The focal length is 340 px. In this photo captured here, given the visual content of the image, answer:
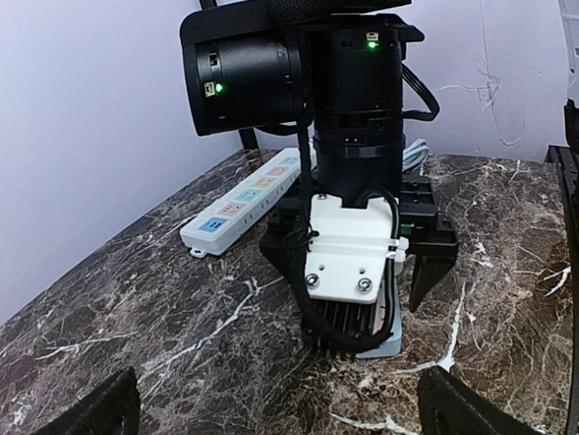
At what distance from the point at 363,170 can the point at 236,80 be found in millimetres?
87

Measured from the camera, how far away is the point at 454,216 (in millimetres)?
402

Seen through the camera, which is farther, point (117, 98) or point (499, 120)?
point (117, 98)

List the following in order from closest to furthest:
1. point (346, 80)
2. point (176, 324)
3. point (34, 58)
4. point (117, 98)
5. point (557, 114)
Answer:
point (346, 80)
point (176, 324)
point (34, 58)
point (557, 114)
point (117, 98)

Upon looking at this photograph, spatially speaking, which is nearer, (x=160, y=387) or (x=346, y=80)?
(x=346, y=80)

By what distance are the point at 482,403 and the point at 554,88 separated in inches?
24.91

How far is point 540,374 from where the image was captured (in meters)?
0.197

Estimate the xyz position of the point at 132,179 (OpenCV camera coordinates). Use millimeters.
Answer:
(-323, -78, 640)

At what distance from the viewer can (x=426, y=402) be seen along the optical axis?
8.9cm

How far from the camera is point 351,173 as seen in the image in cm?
19.2

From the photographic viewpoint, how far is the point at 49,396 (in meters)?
0.279

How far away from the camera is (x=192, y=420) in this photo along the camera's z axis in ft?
0.804

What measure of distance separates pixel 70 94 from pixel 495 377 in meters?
0.731

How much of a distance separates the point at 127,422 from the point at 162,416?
0.218 m

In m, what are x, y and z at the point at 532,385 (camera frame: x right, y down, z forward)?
(0.190, 0.130, 0.193)

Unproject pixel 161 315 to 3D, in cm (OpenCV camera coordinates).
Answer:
(-15.2, 11.7, 37.2)

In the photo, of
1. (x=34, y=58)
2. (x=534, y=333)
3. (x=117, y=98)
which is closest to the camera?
(x=534, y=333)

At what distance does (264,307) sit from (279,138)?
0.583 m

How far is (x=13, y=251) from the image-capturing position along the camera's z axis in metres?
0.449

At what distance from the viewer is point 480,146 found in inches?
22.82

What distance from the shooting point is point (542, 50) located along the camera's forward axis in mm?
425

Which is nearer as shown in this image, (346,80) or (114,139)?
(346,80)

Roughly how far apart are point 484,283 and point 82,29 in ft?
2.490
